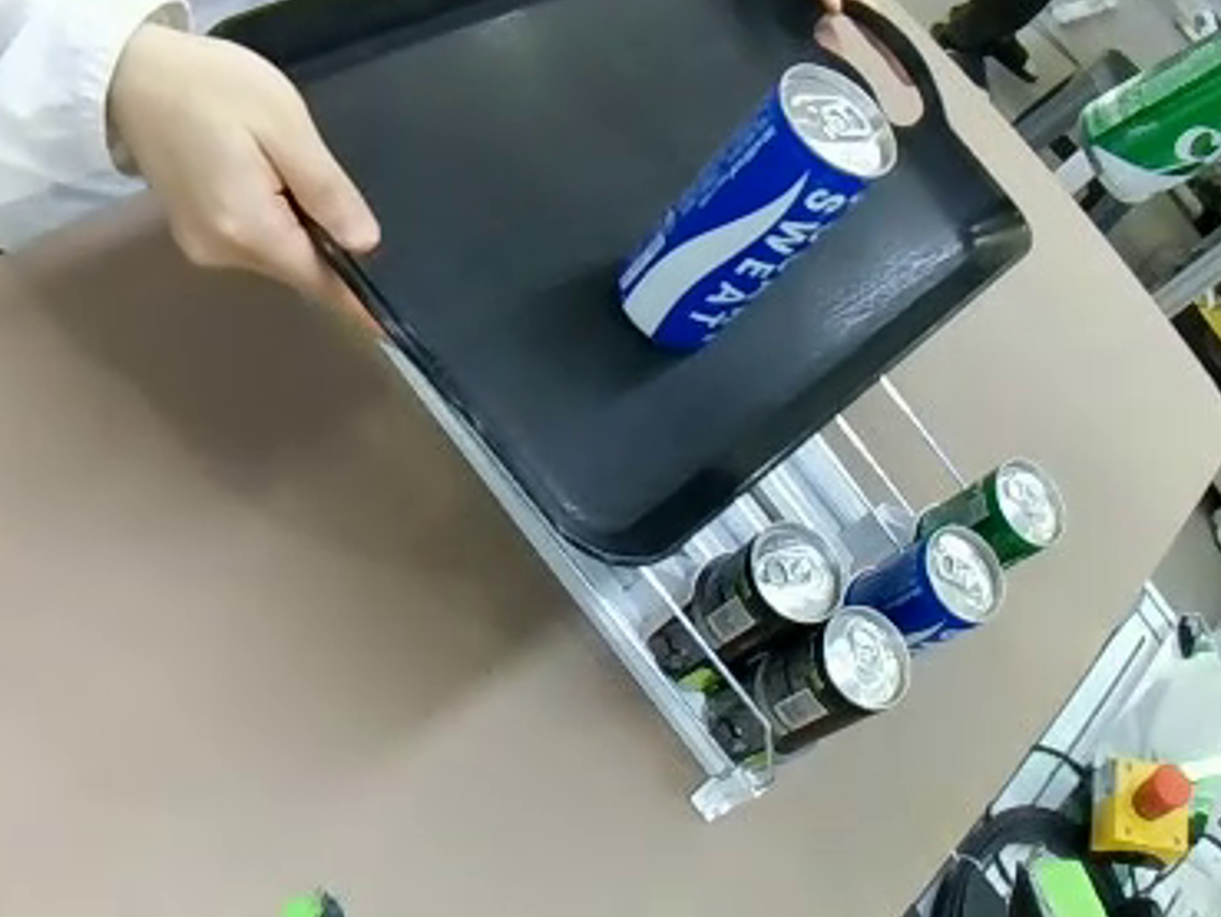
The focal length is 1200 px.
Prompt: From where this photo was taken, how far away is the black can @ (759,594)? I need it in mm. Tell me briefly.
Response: Depth: 548mm.

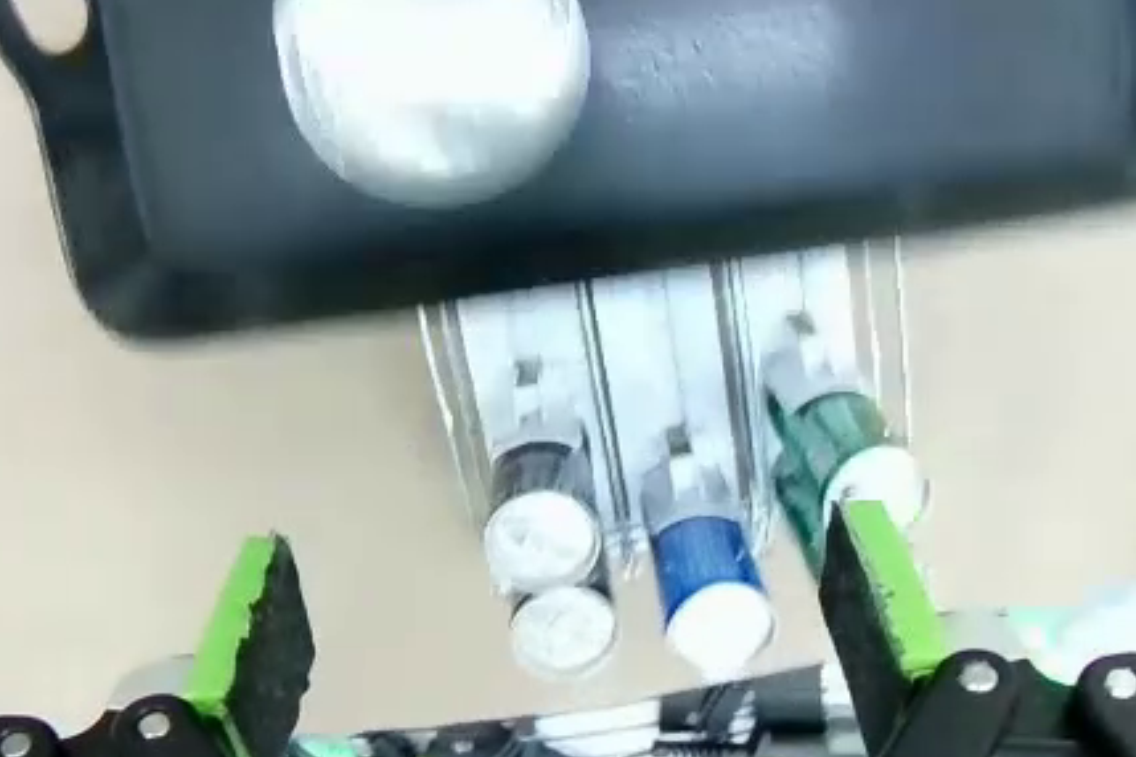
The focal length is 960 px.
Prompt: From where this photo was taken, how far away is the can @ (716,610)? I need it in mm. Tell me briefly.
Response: Depth: 407mm.

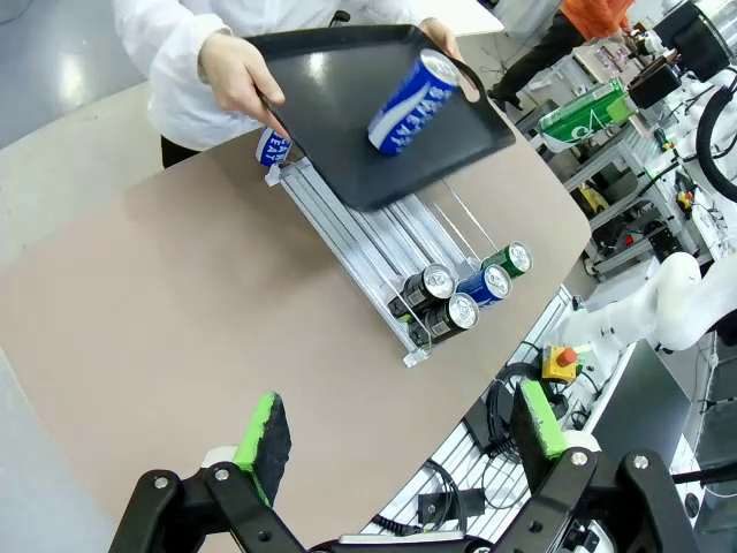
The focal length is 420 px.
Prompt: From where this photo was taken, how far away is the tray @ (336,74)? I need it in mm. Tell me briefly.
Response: Depth: 577mm.

